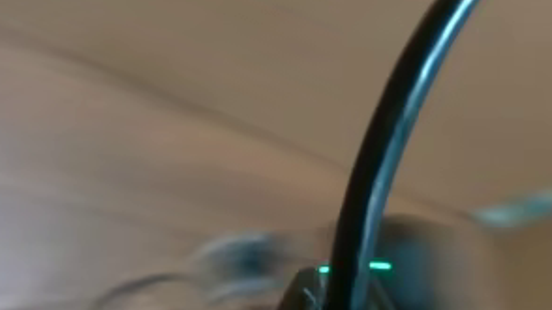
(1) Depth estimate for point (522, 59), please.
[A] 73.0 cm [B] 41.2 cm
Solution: [A] 73.0 cm
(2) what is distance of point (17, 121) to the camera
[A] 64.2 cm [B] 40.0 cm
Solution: [A] 64.2 cm
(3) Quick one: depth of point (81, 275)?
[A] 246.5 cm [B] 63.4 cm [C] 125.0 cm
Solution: [B] 63.4 cm
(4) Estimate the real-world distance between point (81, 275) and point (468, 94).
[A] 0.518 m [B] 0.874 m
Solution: [A] 0.518 m
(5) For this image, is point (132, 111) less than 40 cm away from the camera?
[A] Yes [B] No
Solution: [B] No
